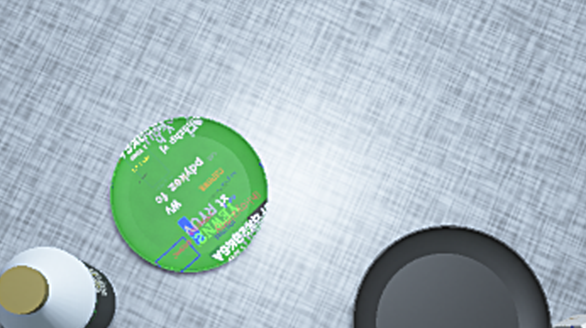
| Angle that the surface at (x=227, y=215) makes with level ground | 0° |
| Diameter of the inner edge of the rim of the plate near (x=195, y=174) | 133 mm |
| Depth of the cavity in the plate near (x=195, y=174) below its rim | 7 mm |
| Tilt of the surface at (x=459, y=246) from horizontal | 22° |
